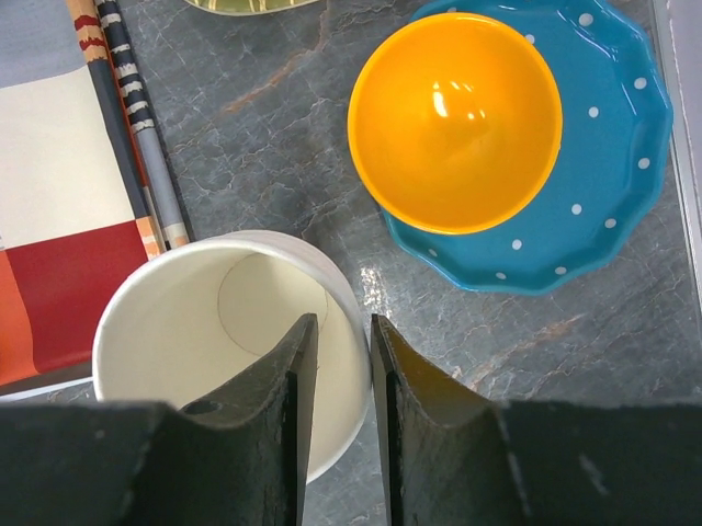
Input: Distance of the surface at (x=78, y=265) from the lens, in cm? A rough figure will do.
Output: 28
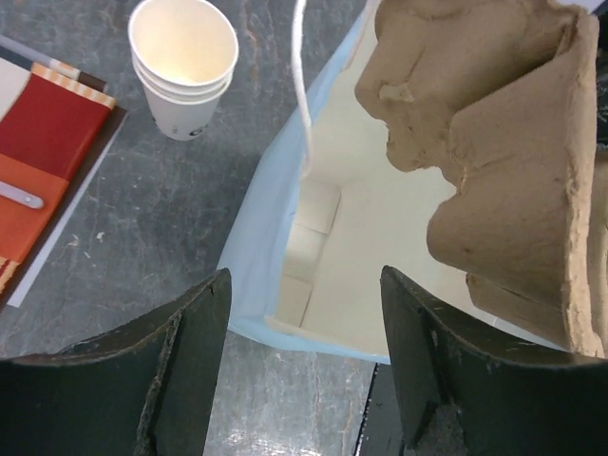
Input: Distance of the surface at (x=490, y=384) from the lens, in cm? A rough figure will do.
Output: 6
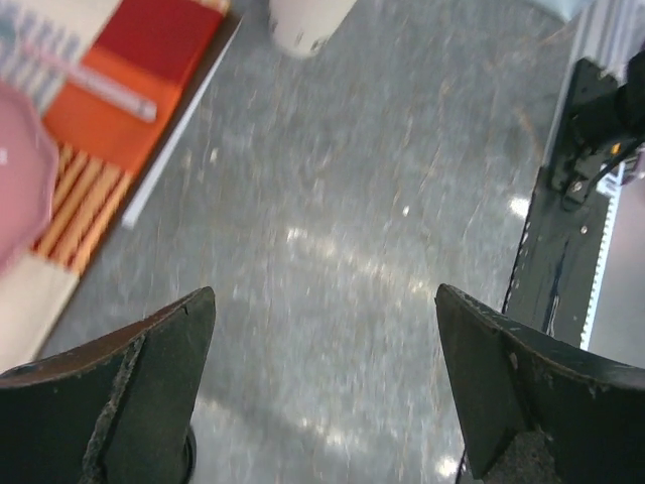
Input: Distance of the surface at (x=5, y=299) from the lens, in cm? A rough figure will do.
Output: 31
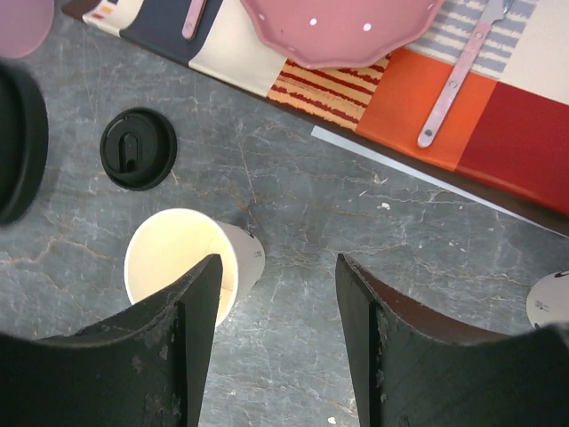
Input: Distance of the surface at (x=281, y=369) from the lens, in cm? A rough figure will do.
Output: 33
